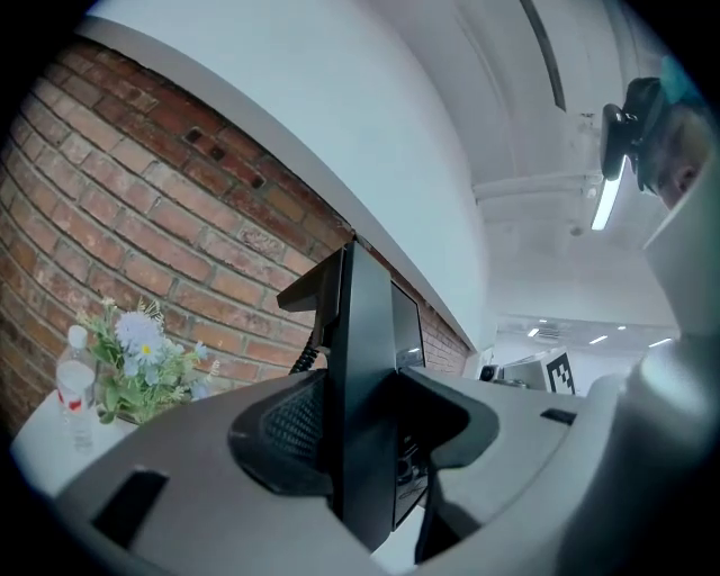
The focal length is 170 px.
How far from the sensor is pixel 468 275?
1249 mm

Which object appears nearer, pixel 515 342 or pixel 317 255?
pixel 317 255

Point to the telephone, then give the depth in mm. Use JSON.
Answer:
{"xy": [366, 372], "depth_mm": 83}

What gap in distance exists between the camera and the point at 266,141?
274 millimetres

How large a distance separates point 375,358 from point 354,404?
2.6 cm

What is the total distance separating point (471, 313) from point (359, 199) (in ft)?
5.164

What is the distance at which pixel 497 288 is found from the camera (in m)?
2.438

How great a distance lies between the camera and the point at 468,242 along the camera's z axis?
122.8cm

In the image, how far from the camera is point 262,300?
0.369m

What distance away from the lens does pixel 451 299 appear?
92.6 centimetres

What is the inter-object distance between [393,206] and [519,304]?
9.689 ft

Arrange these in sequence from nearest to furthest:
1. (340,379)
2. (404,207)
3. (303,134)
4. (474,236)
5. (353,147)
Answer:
(340,379)
(303,134)
(353,147)
(404,207)
(474,236)

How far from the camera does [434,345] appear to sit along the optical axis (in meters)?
1.164

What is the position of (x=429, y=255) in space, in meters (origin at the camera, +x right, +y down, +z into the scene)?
(0.268, -0.124, 0.664)

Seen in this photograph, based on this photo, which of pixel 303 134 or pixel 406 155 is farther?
pixel 406 155

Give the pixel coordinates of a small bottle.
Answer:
(74,384)

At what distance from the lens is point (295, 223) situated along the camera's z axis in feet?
1.364

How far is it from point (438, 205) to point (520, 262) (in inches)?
108.97

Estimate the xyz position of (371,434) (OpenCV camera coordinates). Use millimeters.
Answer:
(5, 77, 72)
